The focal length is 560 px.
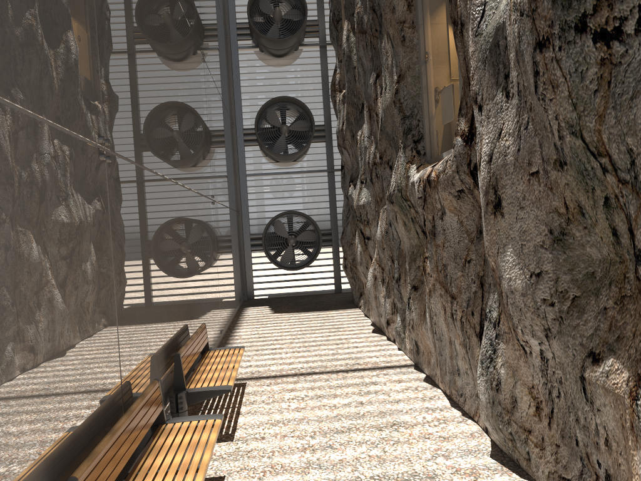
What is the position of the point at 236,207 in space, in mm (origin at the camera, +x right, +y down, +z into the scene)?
(-2292, -895, 15113)

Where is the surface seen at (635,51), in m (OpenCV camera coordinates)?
(1.48, -0.89, 2.61)

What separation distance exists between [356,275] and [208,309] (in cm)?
536

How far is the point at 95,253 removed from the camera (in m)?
3.48

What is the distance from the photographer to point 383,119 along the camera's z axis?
26.9ft

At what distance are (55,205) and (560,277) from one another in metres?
2.98

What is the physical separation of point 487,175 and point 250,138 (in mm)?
12615

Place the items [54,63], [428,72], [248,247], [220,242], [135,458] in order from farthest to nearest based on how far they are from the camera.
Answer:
[248,247], [220,242], [428,72], [135,458], [54,63]

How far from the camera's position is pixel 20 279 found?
247 centimetres

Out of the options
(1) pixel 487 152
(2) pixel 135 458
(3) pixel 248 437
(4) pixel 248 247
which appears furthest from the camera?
(4) pixel 248 247

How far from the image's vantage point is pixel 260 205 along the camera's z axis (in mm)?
16092

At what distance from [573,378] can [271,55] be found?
46.8ft

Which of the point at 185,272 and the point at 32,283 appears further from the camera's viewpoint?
the point at 185,272

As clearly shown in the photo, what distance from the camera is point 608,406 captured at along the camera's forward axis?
3066mm

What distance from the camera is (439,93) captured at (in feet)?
21.3

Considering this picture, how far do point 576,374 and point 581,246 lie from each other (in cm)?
77

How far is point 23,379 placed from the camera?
2439 millimetres

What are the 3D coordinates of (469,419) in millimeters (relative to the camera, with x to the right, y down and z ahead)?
(1411, 1696, 5268)

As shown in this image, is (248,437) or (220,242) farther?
(220,242)

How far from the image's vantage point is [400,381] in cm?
670

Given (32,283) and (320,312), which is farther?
(320,312)

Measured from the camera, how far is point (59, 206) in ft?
9.73

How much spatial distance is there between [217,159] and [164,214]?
5606 mm
